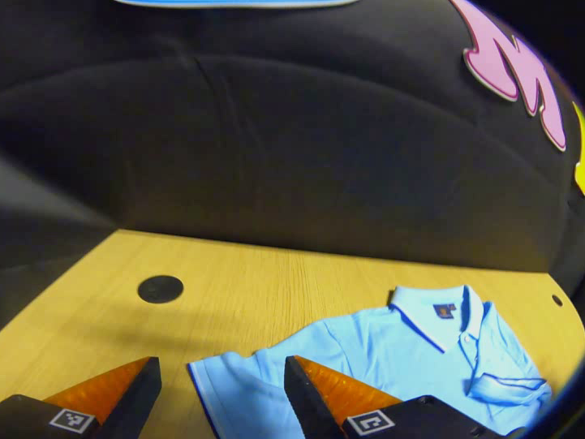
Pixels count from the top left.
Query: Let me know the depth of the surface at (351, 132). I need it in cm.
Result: 25.7 centimeters
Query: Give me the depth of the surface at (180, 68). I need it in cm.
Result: 19.5 centimeters
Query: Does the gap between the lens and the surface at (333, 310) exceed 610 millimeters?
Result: no
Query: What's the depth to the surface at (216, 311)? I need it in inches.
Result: 8.8 inches
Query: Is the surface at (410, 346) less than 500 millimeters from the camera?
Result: yes
